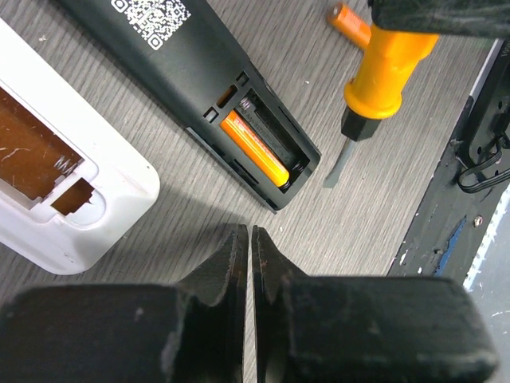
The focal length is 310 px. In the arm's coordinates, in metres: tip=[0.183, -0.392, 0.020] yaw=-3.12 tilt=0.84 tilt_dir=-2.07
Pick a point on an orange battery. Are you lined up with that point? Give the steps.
Orange battery: at (233, 125)
Spot straight below the gripper: (242, 228)
Gap right in the image ≈ -0.012 m
Gap up in the image ≈ 0.049 m
Image right, in the arm's axes = (cos(yaw), sin(yaw)) = (cos(-3.12), sin(-3.12)) = (-1.000, -0.022)
Image up, in the arm's axes = (-sin(yaw), cos(yaw)) = (0.022, -1.000)
Move = gap right × image right + gap up × image up = -0.012 × (-1.000, -0.022) + 0.049 × (0.022, -1.000) = (0.013, -0.049) m
New position = tip + move = (0.183, -0.392) + (0.013, -0.049) = (0.196, -0.441) m
Length of the move = √(0.013² + (-0.049)²) = 0.051 m
Lined up (within 0.02 m)? 0.051 ≥ 0.02, so no
